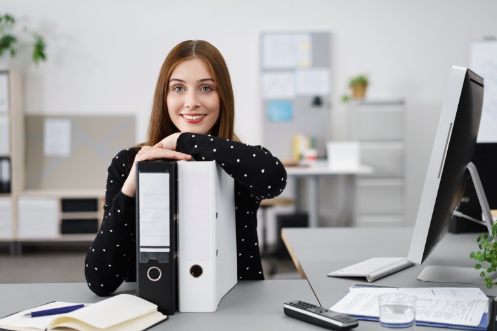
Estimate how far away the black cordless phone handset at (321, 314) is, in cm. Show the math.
Edge pixels: (283, 304), (356, 327)
Physical span across the view ≈ 13.6 cm
Span in pixels = √((356 − 283)² + (327 − 304)²) = 77 px
Focal length ≈ 490 px
Distance from the camera = focal length × physical span ÷ span in pixels = 490 × 13.6 ÷ 77 = 86.5 cm
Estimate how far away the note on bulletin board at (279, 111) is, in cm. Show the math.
Edge pixels: (266, 110), (293, 110)
Physical span across the view ≈ 26.4 cm
Span in pixels = 293 − 266 = 27 px
Distance from the camera = focal length × physical span ÷ span in pixels = 490 × 26.4 ÷ 27 = 479.1 cm
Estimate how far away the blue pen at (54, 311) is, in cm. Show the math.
Edge pixels: (24, 316), (84, 306)
Physical span across the view ≈ 11.4 cm
Span in pixels = √((84 − 24)² + (316 − 306)²) = 61 px
Distance from the camera = focal length × physical span ÷ span in pixels = 490 × 11.4 ÷ 61 = 91.6 cm
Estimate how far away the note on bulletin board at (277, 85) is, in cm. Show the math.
Edge pixels: (260, 86), (294, 86)
Physical span across the view ≈ 33.0 cm
Span in pixels = 294 − 260 = 34 px
Distance from the camera = focal length × physical span ÷ span in pixels = 490 × 33.0 ÷ 34 = 475.6 cm
